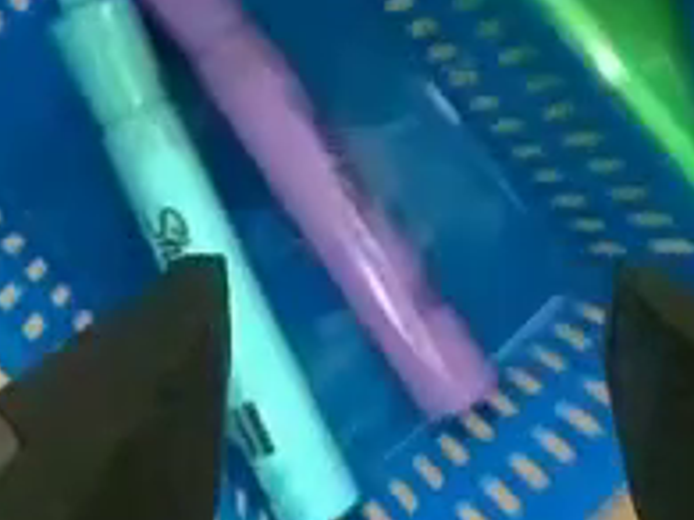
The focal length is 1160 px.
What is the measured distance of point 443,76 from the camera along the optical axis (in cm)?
25.4

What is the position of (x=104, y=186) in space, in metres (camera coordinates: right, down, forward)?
(-0.051, -0.016, 0.244)

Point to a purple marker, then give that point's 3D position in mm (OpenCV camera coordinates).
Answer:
(311, 165), at (-8, -20, 238)

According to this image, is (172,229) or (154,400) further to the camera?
(172,229)

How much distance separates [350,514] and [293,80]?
0.306ft

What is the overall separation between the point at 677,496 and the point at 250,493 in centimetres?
16.5

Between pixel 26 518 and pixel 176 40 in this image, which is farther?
pixel 176 40

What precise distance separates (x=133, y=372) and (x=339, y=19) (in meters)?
0.183

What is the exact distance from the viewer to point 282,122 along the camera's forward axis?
0.236 metres

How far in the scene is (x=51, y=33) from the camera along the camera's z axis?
0.778 feet

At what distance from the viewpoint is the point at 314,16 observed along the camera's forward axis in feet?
0.827

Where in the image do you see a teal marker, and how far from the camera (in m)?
(183, 215), 0.233 m

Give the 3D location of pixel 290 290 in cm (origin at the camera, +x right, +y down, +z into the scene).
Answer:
(-1.3, 0.6, 25.5)

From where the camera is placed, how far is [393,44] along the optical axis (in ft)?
0.834

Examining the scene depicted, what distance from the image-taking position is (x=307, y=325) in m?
0.256

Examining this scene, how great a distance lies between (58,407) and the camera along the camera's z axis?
0.245ft

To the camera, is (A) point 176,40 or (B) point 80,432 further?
(A) point 176,40

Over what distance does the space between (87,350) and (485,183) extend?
0.185 meters

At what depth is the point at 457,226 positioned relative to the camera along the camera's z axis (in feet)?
0.856
